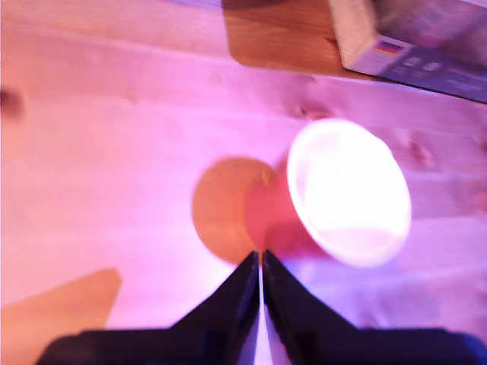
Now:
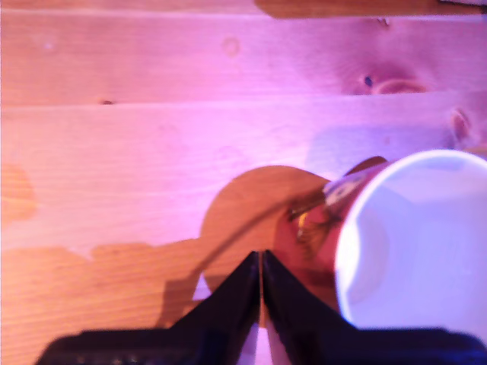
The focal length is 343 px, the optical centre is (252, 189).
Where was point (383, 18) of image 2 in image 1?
[311, 75]
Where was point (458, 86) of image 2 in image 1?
[359, 121]
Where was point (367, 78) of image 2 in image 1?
[302, 109]
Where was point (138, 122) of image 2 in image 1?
[152, 115]
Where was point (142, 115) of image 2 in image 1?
[156, 112]
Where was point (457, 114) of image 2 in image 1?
hidden
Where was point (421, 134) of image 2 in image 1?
hidden
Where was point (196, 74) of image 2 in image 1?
[193, 91]
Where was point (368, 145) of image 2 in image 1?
hidden
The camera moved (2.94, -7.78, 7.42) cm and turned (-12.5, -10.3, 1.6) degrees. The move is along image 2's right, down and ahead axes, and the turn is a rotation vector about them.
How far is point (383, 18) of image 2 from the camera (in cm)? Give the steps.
In image 1: (311, 75)
Lens distortion: small
Corrected for the turn = (311, 75) rotated by (12.5, 10.3, -1.6) degrees = (383, -28)
Shift in y = -28 - 18 = -46 px
Pixels from centre = -28 - 189 = -217 px
Depth = (focal length × move down - pixels from centre × move ahead) / shift = (343 × (-7.78) - (-217) × 7.42) / (-46) = (-2668.54 - (-1610.14)) / (-46) = -1058.4 / (-46) = 23.0 cm
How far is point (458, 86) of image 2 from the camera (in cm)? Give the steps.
In image 1: (359, 121)
Lens distortion: small
Corrected for the turn = (359, 121) rotated by (12.5, 10.3, -1.6) degrees = (440, 24)
Shift in y = 24 - 86 = -62 px
Pixels from centre = 24 - 189 = -165 px
Depth = (focal length × move down - pixels from centre × move ahead) / shift = (343 × (-7.78) - (-165) × 7.42) / (-62) = (-2668.54 - (-1224.3)) / (-62) = -1444.24 / (-62) = 23.3 cm
